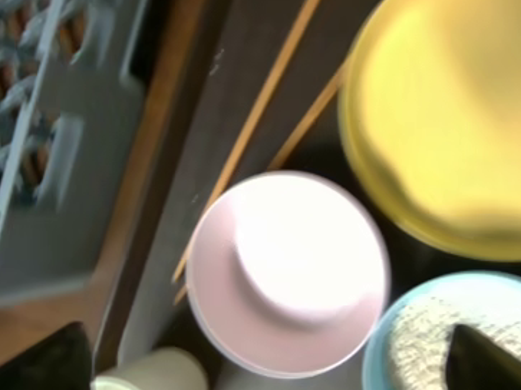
Do I correct left or right to get aligned with the plate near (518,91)? right
how far is the white bowl near (289,270) away from the gripper tips 225 millimeters
Along the approach direction, how far must the gripper still advance to reach the plate? 210 millimeters
Under 300 millimeters from my fingertips to the rice bowl near (422,357)? (Y/N) Y
wrist cam: the plate above or below the jaws' center line, how far up: 12 millimeters
